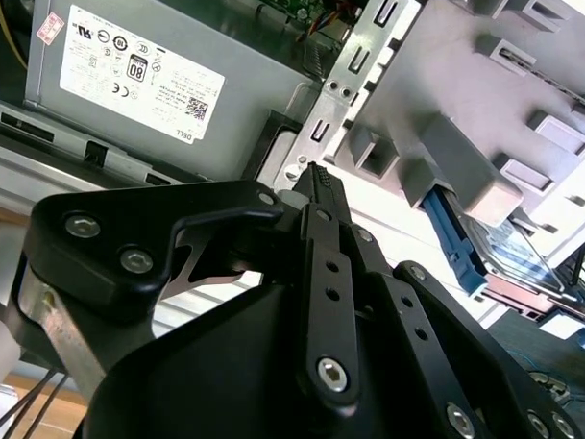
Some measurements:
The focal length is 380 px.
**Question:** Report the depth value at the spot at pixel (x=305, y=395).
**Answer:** approx. 6.0 cm

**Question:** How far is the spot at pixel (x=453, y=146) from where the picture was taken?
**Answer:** approx. 29.8 cm

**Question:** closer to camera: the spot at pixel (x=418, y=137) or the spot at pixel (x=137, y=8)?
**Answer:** the spot at pixel (x=137, y=8)

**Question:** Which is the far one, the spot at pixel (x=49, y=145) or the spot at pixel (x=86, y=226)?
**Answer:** the spot at pixel (x=49, y=145)

